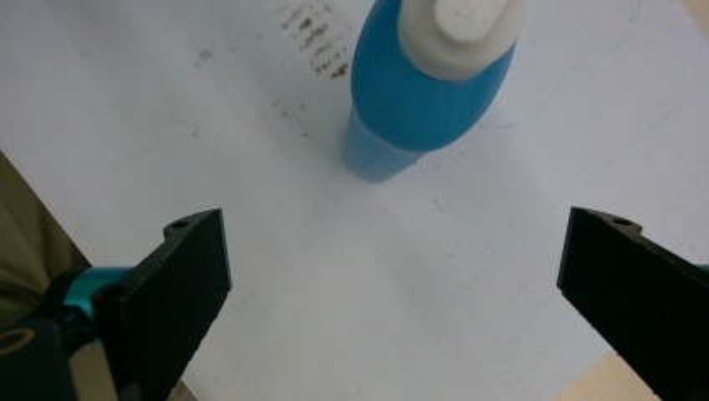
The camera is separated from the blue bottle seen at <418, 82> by 110 mm.
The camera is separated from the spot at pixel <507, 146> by 290 mm.
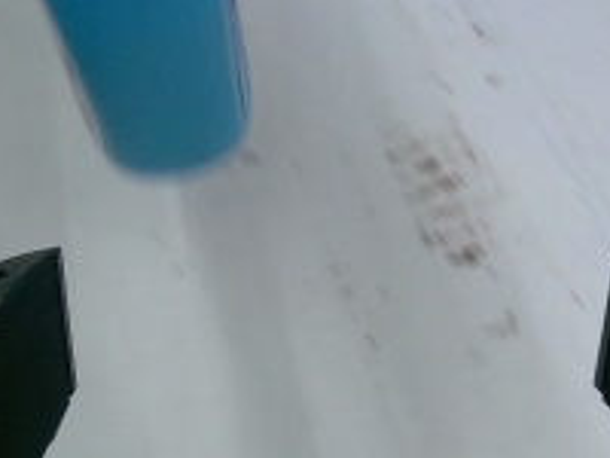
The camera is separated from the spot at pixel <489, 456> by 251 mm.
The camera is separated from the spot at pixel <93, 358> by 253 mm.
